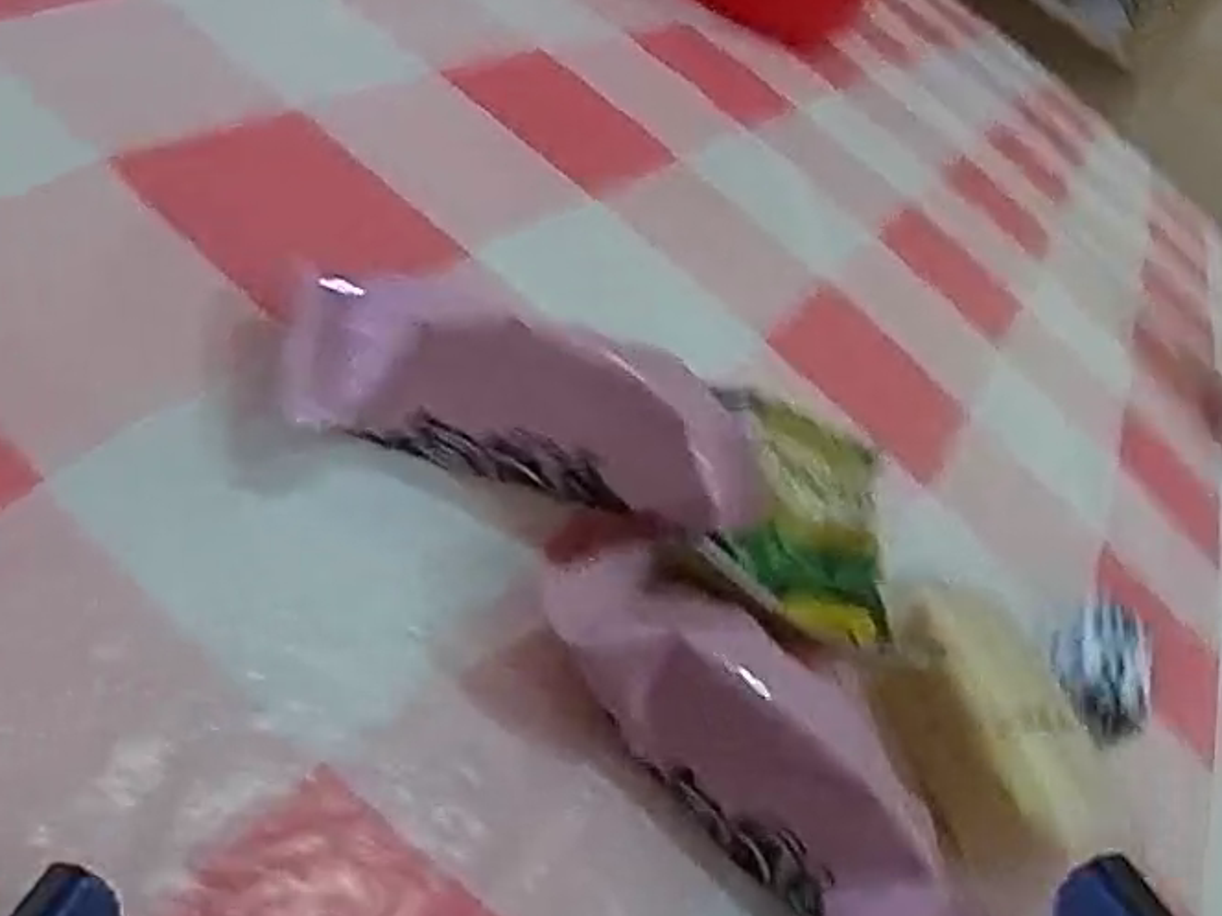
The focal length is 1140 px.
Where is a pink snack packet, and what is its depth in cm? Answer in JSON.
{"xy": [763, 745], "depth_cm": 16.4}
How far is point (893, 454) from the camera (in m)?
0.28
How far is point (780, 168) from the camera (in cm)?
35.7
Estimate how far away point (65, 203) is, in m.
0.18
